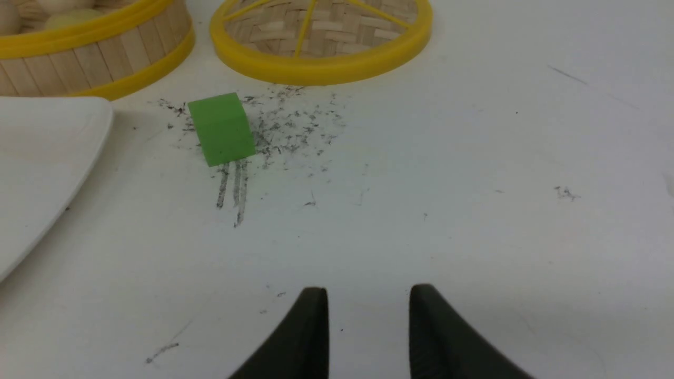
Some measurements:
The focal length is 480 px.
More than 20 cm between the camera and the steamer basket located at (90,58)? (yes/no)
Yes.
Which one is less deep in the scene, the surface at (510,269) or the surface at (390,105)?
The surface at (510,269).
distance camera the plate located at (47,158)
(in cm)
34.3 cm.
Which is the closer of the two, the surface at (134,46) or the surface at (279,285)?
The surface at (279,285).
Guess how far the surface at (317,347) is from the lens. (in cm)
10.2 cm.
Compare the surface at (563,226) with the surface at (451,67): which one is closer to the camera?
The surface at (563,226).
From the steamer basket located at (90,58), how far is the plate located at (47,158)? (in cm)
9.4 cm.
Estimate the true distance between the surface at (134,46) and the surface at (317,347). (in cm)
38.2 cm.
